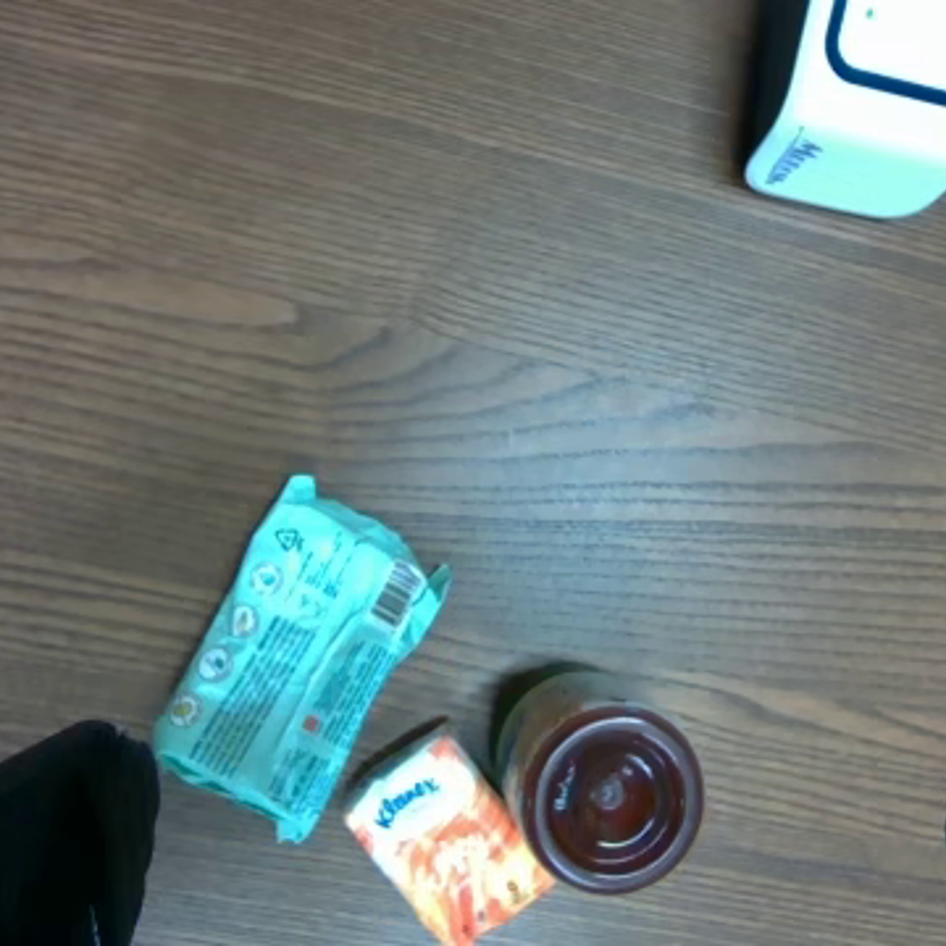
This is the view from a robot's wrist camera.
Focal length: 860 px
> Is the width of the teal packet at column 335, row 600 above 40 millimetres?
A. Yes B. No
A
